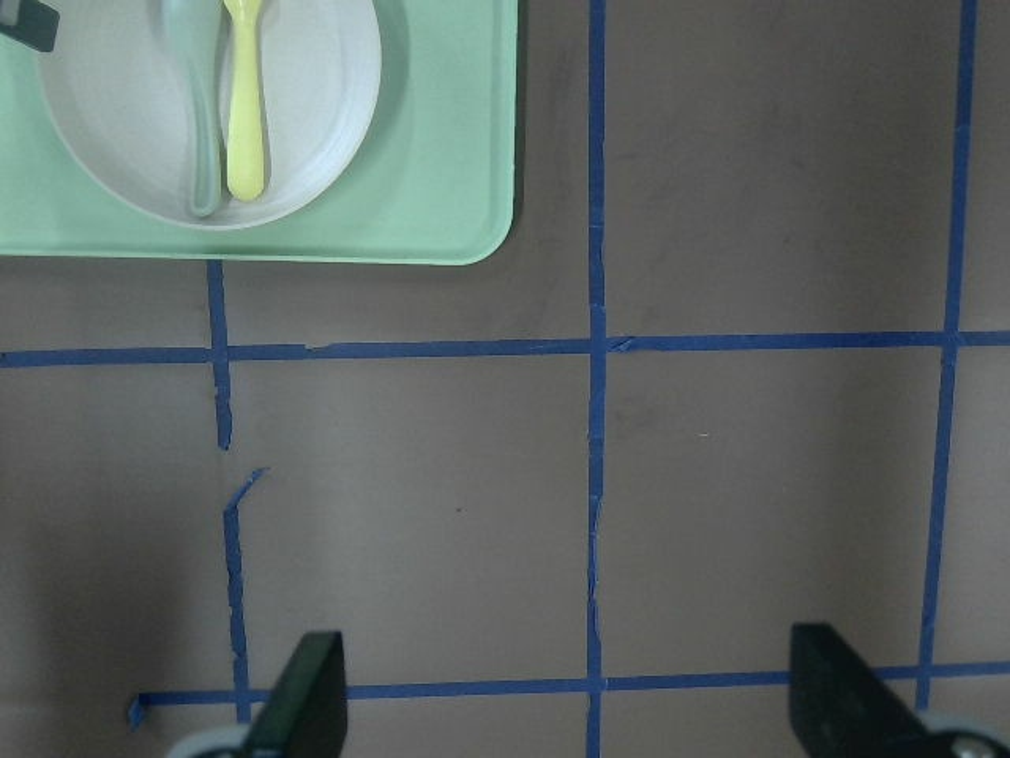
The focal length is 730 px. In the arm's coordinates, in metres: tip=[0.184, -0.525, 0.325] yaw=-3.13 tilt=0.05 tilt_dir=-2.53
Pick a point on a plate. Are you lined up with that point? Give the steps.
Plate: at (114, 86)
Going straight down, the gripper lands at: (509, 431)
Gap right in the image ≈ -0.236 m
Gap up in the image ≈ 0.223 m
Image right, in the arm's axes = (cos(yaw), sin(yaw)) = (cos(-3.13), sin(-3.13)) = (-1.000, -0.012)
Image up, in the arm's axes = (-sin(yaw), cos(yaw)) = (0.012, -1.000)
Move = gap right * image right + gap up * image up = -0.236 * (-1.000, -0.012) + 0.223 * (0.012, -1.000) = (0.239, -0.220) m
Target = tip + move = (0.184, -0.525) + (0.239, -0.220) = (0.423, -0.745) m
Length of the move = sqrt(0.239^2 + (-0.220)^2) = 0.325 m
Lined up (within 0.02 m)? 0.325 >= 0.02, so no
